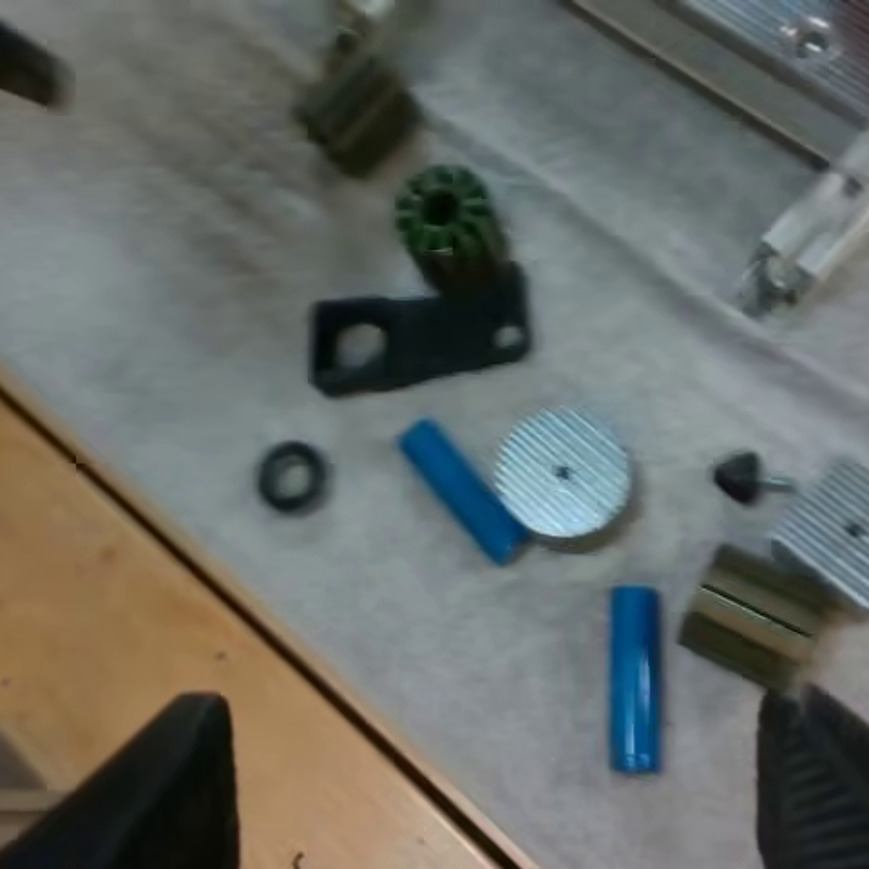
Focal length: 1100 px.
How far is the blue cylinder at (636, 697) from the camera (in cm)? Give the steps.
Real span ≈ 6.5 cm
Edges: (636, 587), (636, 773)
Apparent span = 773 − 587 = 186 px
Distance = focal length × real span ÷ apparent span = 1100 × 6.5 ÷ 186 = 38.4 cm
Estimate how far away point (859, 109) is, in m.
0.385
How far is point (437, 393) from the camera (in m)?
0.456
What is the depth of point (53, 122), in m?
0.542
